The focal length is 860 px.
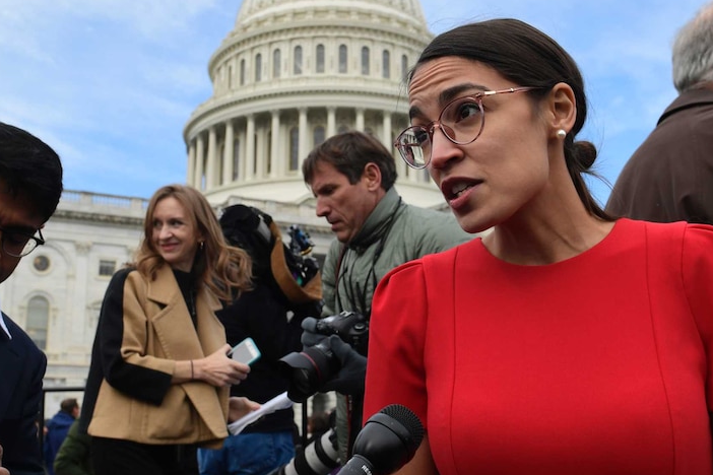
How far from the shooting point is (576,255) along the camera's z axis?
1.81 metres

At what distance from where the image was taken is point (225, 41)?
217 feet

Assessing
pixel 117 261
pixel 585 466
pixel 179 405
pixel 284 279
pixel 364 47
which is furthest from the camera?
pixel 364 47

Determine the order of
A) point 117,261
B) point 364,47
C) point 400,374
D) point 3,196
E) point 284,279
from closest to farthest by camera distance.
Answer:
point 400,374, point 3,196, point 284,279, point 117,261, point 364,47

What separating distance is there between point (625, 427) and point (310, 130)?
59715 mm

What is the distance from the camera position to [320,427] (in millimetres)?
7656

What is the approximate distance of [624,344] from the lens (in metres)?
1.65

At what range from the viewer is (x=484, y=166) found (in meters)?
1.74

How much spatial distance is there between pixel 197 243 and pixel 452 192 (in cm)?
327

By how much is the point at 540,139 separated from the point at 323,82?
2317 inches

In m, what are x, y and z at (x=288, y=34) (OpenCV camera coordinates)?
(-4.93, -14.86, 62.44)

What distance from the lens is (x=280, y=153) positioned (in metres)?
59.5

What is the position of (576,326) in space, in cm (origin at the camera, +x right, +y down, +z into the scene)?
(43, 18, 169)

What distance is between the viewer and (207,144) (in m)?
65.4

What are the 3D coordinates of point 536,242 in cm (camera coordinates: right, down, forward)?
(38, 1, 183)

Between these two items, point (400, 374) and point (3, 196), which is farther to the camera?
point (3, 196)

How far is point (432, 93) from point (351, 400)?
2.33 metres

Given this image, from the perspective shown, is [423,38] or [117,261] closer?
[117,261]

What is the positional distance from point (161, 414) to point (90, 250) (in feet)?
135

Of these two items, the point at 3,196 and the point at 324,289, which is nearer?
the point at 3,196

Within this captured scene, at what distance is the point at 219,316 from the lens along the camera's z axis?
207 inches

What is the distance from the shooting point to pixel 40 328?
4152cm

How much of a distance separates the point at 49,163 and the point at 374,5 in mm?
64116
